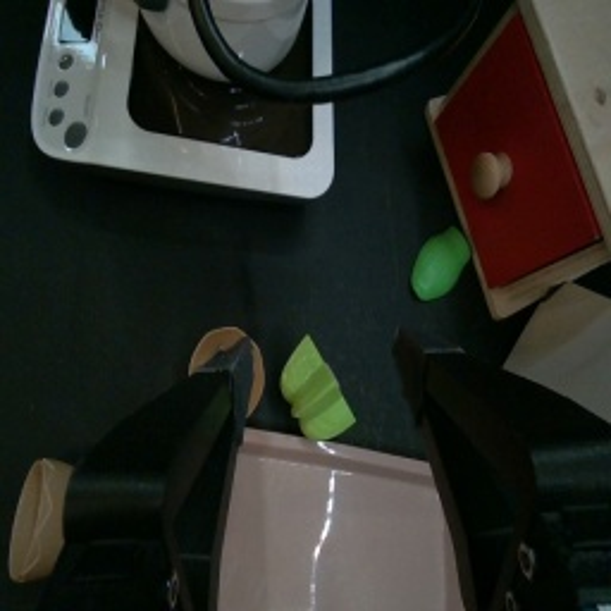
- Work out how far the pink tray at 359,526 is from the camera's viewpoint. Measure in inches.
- About 9.2 in.
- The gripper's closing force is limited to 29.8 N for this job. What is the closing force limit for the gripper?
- The gripper's closing force is limited to 29.8 N.
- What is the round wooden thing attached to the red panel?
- A drawer knob
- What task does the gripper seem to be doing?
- It seems to be picking up or placing small toy-like pieces near a tray.
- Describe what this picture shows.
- A black two-fingered gripper reaches over a dark surface with small green and tan pieces, a pale pink tray, a wooden box with a red drawer front, and a white appliance with a kettle-like object on it.
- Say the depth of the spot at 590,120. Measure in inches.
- About 7.9 in.
